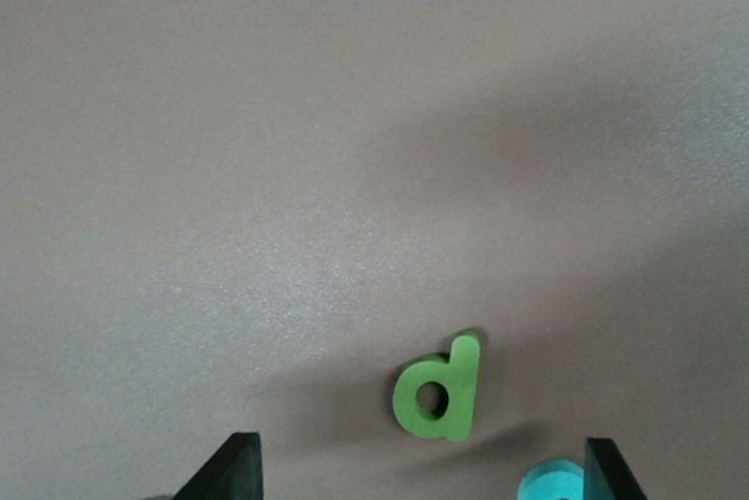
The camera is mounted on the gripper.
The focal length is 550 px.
sideways + vertical offset from gripper axis to the green letter at pixel (439, 389)

0.004 m right and 0.020 m up

Measured only along the gripper's pointing direction, how far away from the fingertips is the green letter at pixel (439, 389)?

about 0.008 m

